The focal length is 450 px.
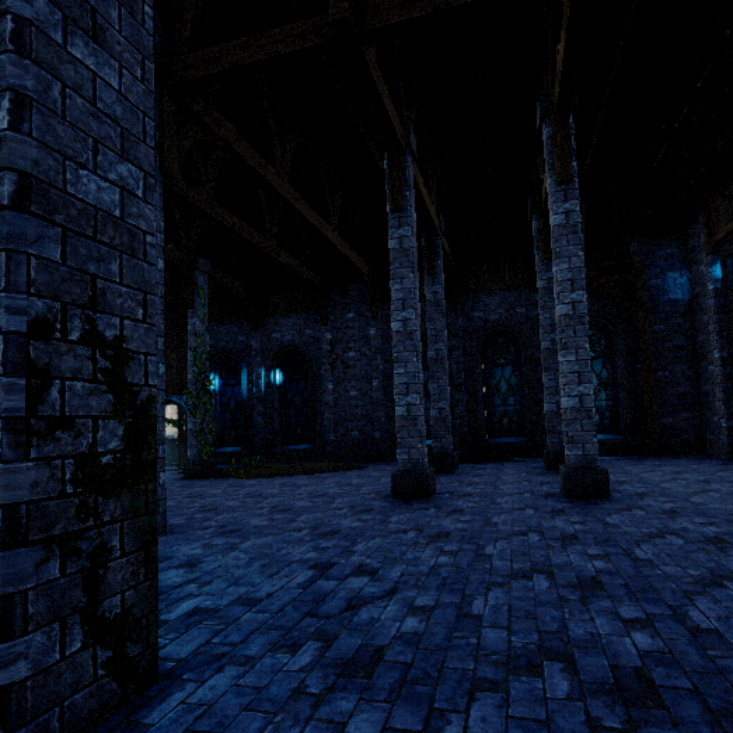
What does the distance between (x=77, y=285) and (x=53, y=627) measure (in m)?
1.62

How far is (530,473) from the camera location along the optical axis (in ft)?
35.9

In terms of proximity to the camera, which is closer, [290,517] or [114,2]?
[114,2]

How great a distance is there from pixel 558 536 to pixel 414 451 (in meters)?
3.51

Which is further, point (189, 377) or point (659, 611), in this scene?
point (189, 377)

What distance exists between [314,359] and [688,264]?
13.2 m

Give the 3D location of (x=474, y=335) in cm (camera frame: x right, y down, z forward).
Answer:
(388, -106, 1579)

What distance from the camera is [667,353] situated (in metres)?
13.7

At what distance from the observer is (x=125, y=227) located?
272cm

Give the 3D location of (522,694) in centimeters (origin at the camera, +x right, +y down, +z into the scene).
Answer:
(81, 170, 218)

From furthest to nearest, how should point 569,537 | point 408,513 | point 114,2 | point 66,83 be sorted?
point 408,513 → point 569,537 → point 114,2 → point 66,83

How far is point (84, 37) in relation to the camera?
261 cm

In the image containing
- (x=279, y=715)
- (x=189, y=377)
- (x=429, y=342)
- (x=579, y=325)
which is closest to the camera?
(x=279, y=715)

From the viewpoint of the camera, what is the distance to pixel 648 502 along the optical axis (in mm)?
6625

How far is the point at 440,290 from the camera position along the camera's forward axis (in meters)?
12.6

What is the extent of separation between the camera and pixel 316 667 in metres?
2.60

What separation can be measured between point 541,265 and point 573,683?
11043 millimetres

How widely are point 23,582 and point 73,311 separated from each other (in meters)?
1.25

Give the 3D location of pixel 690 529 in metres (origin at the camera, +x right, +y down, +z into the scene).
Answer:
(3.88, 1.95, 5.00)

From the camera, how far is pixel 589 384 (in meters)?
7.44

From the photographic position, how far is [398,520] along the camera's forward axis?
6426 millimetres

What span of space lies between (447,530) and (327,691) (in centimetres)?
358

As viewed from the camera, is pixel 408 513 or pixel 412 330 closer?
pixel 408 513
